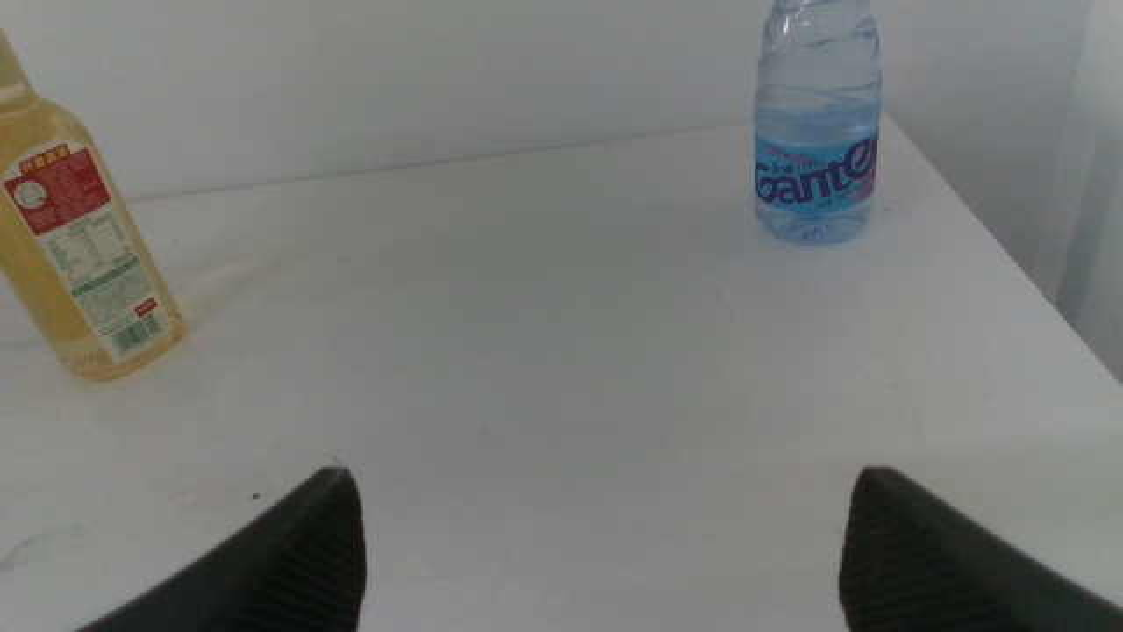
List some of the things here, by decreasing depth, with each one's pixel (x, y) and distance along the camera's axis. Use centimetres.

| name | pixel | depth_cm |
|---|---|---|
| clear plastic water bottle | [818, 93] | 40.8 |
| yellow liquid bottle | [72, 250] | 39.7 |

